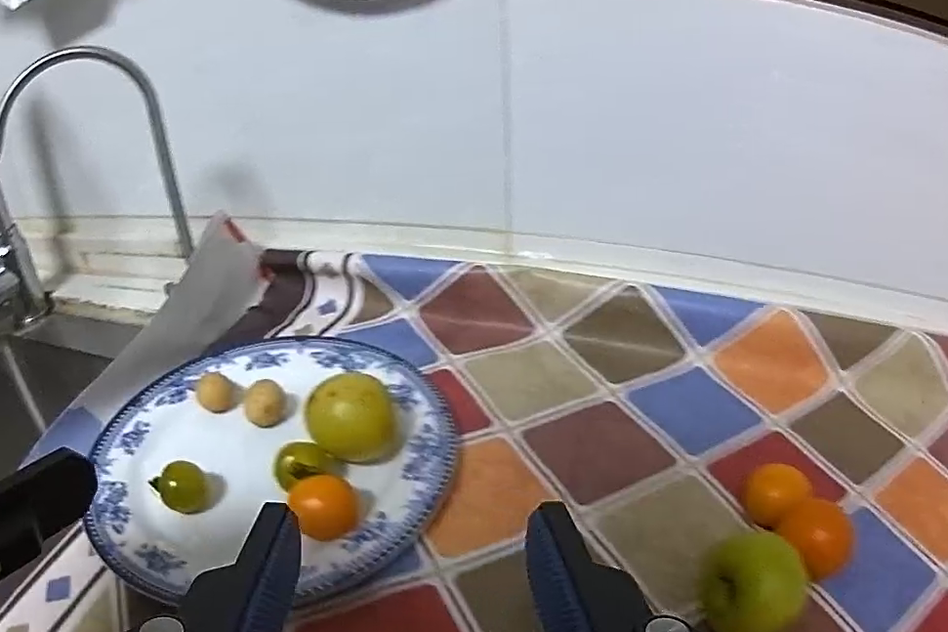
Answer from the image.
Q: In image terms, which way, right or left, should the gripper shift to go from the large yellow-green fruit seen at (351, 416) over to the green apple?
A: right
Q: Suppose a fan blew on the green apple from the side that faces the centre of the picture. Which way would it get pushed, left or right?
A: right
